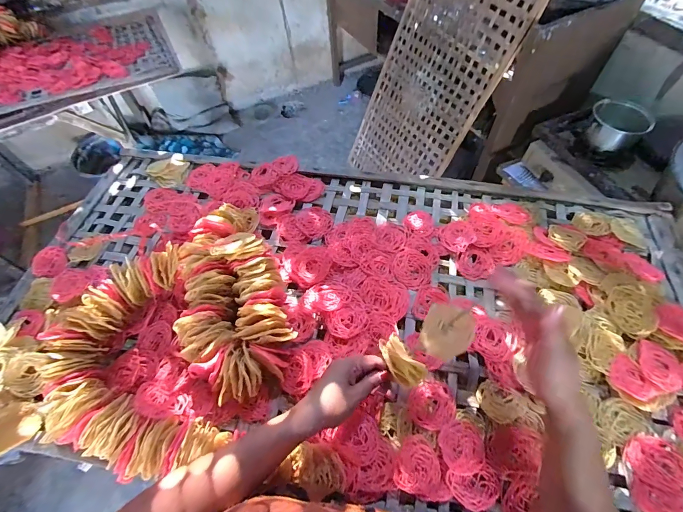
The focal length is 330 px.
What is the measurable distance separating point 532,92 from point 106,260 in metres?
1.438

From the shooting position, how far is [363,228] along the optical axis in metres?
0.623

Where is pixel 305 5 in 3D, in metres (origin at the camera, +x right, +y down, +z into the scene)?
(-0.206, -1.429, 1.896)

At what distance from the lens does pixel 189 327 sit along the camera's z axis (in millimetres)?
478

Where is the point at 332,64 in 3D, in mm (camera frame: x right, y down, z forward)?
(-58, -1300, 2258)

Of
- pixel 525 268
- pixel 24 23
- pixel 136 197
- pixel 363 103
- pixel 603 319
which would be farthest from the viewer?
pixel 363 103

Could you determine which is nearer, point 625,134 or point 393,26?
point 625,134

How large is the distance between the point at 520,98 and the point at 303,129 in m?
1.302

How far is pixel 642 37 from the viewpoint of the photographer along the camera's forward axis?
1236 mm

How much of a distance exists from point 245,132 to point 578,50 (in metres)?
1.824

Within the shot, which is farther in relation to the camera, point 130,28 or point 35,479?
point 130,28

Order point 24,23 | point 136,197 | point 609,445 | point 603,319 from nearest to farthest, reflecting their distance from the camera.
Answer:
point 609,445 < point 603,319 < point 136,197 < point 24,23

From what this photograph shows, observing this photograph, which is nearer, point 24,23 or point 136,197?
point 136,197

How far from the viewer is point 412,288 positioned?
22.51 inches

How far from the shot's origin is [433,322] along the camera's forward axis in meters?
0.399

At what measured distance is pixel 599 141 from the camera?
1137 millimetres

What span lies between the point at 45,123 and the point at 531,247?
160.8cm

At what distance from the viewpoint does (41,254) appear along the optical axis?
2.031 ft

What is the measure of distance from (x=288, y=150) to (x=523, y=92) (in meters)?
1.314

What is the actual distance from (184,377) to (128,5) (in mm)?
1955

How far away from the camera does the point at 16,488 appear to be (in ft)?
3.517

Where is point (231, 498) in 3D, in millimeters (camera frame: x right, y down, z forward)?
(-116, 256, 351)

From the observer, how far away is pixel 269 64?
6.913ft
